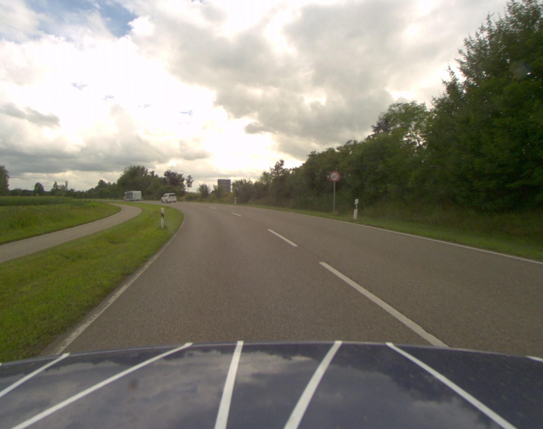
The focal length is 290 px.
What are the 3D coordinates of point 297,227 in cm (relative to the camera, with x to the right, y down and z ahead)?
(104, 56, 1331)

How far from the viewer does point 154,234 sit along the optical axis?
39.1 feet

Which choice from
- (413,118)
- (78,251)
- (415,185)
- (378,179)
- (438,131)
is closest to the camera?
(78,251)

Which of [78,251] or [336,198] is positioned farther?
[336,198]

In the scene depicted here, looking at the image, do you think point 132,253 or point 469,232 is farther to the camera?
point 469,232

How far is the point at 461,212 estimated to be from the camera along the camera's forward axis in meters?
13.4

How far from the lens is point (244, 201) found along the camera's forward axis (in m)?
42.6

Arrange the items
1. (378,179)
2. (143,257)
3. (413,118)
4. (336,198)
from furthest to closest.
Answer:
(336,198) > (378,179) > (413,118) > (143,257)

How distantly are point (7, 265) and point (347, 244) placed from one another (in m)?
9.43

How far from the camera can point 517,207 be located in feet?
38.0

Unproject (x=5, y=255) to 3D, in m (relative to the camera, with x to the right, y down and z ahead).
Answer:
(-8.70, 1.34, 8.65)

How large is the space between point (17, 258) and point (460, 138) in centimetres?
1603

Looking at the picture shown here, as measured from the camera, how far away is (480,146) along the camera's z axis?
37.5 feet

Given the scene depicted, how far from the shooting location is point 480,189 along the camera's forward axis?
37.2 ft

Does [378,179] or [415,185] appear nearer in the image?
[415,185]

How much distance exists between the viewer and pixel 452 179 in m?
12.7

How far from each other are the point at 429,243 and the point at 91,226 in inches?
690

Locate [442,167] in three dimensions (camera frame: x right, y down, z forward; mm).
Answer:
(7199, -2077, 13233)

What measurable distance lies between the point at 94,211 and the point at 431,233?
28.6 meters

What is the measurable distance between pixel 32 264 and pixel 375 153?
18.0 meters

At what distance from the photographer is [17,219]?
13655 millimetres

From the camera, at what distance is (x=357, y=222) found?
47.3 ft

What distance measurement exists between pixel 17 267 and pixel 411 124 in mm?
19079
